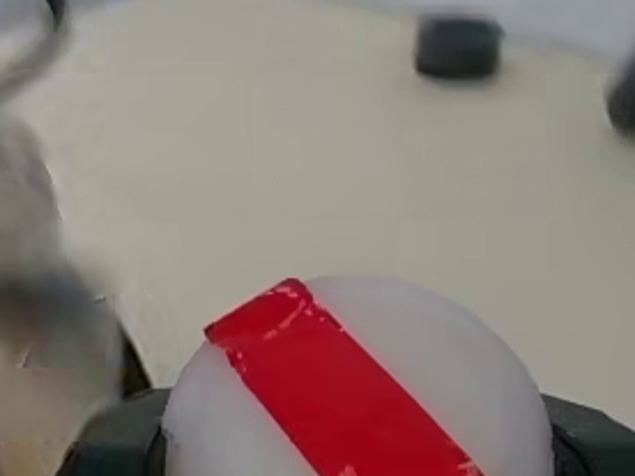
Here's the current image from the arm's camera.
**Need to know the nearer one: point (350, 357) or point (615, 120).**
point (350, 357)

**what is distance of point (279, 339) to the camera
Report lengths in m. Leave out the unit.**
0.085

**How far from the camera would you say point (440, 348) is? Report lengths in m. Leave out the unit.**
0.084

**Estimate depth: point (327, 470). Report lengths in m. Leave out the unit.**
0.074

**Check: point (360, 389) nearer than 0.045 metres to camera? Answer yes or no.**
no

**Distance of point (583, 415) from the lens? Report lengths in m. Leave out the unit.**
0.083

